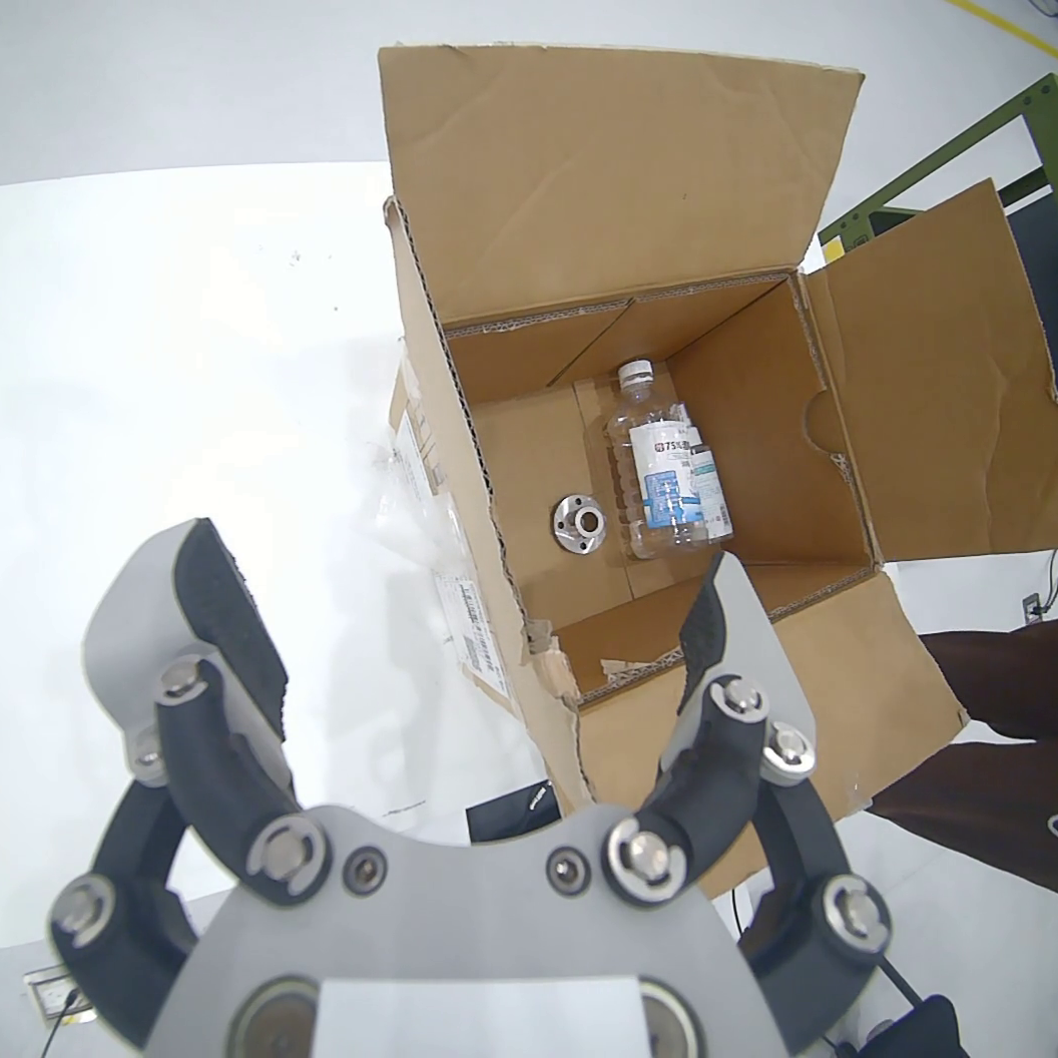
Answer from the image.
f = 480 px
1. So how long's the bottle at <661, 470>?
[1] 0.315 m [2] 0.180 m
[2] 0.180 m
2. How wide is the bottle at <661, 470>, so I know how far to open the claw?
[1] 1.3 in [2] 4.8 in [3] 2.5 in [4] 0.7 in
[3] 2.5 in
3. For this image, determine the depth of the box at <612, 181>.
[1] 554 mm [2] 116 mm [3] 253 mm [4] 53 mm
[3] 253 mm
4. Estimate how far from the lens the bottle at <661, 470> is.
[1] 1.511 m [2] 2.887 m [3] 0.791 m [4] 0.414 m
[4] 0.414 m
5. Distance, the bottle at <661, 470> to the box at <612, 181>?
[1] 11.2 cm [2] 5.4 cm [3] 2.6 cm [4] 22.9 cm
[4] 22.9 cm
